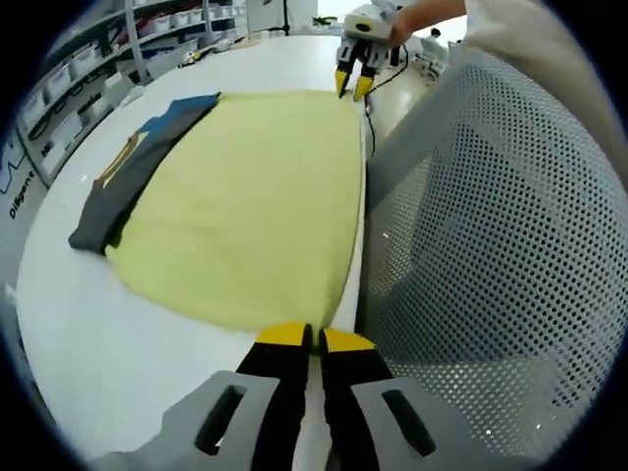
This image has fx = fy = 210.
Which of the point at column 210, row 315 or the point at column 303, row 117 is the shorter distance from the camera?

the point at column 210, row 315

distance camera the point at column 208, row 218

16.2cm

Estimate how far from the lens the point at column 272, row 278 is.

13.9cm

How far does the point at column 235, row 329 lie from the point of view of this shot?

11.9cm

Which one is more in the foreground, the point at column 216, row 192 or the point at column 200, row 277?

the point at column 200, row 277

